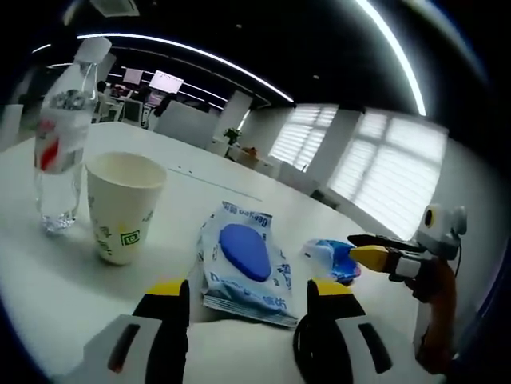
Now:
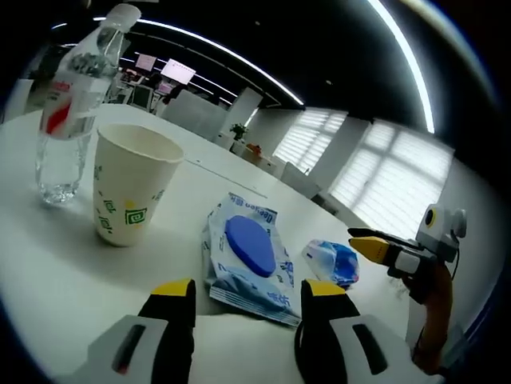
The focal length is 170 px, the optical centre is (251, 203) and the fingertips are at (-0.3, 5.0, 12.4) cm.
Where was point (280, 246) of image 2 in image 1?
[276, 250]
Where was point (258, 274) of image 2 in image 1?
[253, 279]
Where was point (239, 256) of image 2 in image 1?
[233, 263]
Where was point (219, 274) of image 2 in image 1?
[212, 284]
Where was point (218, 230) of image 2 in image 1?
[211, 241]
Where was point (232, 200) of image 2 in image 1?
[226, 208]
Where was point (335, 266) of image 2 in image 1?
[334, 263]
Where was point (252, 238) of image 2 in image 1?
[247, 245]
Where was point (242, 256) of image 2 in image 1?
[236, 263]
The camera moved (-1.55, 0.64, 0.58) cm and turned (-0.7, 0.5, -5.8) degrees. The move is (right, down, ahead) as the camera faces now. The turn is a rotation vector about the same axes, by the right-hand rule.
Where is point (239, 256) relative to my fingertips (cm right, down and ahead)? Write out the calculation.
In image 1: (233, 263)
Lens distortion: too large to triangulate
Estimated depth ≈ 17.8 cm
Right of the camera ≈ -1.4 cm
Down from the camera ≈ 5.7 cm
From the fingertips = (right, down, depth) − fingertips = (-1.4, 5.7, 17.8) − (-0.3, 5.0, 12.4) = (-1.1, 0.7, 5.4) cm
Is that point where the fingertips would close? no
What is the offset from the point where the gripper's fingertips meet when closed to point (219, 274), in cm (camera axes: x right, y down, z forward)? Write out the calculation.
In image 1: (212, 284)
Lens distortion: too large to triangulate
Estimated depth ≈ 11.6 cm
Right of the camera ≈ -2.3 cm
Down from the camera ≈ 5.2 cm
From the fingertips = (right, down, depth) − fingertips = (-2.3, 5.2, 11.6) − (-0.3, 5.0, 12.4) = (-2.0, 0.2, -0.8) cm
Is that point where the fingertips would close? maybe
